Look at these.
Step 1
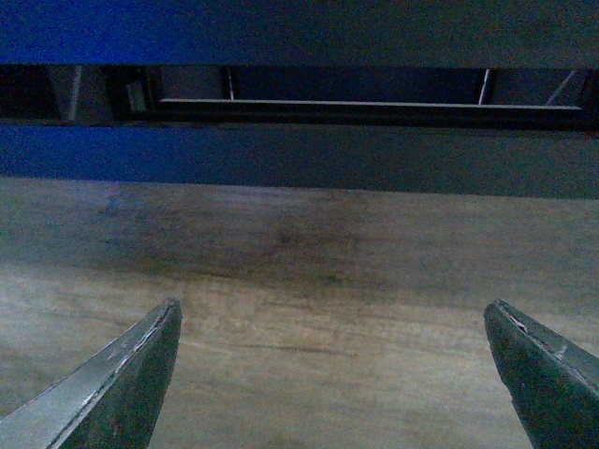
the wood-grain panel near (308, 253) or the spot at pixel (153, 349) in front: The spot at pixel (153, 349)
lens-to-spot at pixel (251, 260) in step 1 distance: 0.286 m
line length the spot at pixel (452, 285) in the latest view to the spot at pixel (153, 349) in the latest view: 0.234 m
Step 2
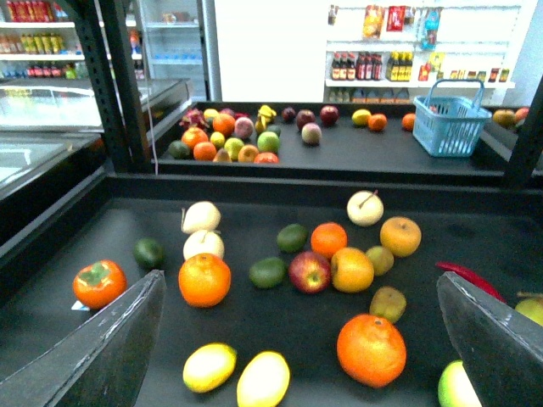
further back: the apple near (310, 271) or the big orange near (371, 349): The apple
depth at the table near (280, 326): 0.594 m
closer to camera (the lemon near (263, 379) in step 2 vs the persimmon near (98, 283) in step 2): The lemon
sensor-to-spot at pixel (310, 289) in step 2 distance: 0.637 m
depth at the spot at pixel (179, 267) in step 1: 0.288 m
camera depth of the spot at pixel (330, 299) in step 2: 0.645 m
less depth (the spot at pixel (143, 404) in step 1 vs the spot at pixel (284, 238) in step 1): The spot at pixel (143, 404) in step 1
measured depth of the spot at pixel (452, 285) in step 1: 0.268 m
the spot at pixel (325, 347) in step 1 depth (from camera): 0.275 m
